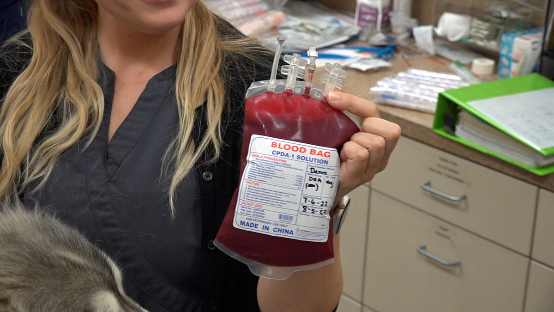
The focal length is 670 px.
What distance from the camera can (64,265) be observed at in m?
0.92

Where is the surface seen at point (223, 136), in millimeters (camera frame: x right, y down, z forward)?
(-93, -34, 1151)

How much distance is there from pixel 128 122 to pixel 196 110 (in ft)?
0.41

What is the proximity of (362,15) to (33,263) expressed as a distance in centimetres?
194

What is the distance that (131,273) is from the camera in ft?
3.72

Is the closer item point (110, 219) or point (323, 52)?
point (110, 219)

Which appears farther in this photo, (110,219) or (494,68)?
(494,68)

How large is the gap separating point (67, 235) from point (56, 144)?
0.88ft

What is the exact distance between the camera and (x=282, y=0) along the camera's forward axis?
2.72m

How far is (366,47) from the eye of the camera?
7.97ft

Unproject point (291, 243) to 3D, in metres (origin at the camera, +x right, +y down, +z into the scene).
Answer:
(0.02, 0.12, 0.92)

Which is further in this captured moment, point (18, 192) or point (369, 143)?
point (18, 192)

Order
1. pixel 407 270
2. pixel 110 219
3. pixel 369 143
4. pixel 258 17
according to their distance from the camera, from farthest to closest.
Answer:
pixel 258 17, pixel 407 270, pixel 110 219, pixel 369 143

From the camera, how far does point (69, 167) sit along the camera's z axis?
1175 millimetres

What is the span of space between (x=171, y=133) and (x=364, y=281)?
1.31 meters

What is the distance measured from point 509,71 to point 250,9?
1.02 m

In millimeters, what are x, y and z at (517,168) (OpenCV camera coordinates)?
(610, 32, 1698)

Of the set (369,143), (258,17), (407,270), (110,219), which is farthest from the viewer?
(258,17)

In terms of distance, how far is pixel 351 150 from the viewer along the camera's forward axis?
89 centimetres

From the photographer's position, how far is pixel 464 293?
78.2 inches

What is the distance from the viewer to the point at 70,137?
1.18m

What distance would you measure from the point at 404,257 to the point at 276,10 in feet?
3.78

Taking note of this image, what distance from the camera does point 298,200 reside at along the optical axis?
0.90 meters
